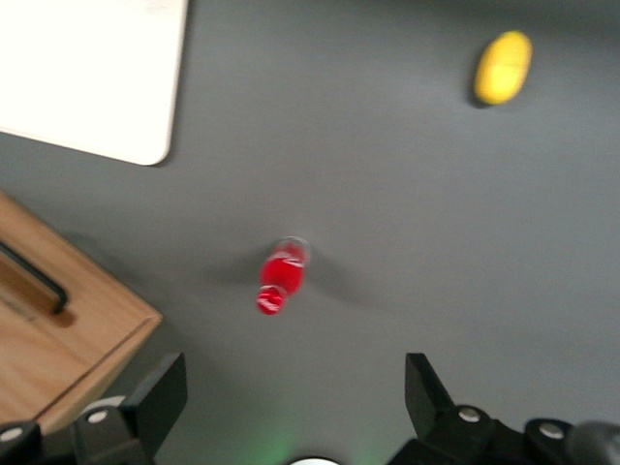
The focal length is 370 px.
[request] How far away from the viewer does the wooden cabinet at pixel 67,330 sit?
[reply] 47.6 cm
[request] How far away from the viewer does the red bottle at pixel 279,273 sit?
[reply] 44.8 cm
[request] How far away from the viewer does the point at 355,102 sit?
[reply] 52.3 cm
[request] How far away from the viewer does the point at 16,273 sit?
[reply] 48.7 cm
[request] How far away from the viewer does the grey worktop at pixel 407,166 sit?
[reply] 54.0 cm
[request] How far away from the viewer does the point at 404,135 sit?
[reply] 53.0 cm
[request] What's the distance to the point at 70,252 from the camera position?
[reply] 59.0 cm
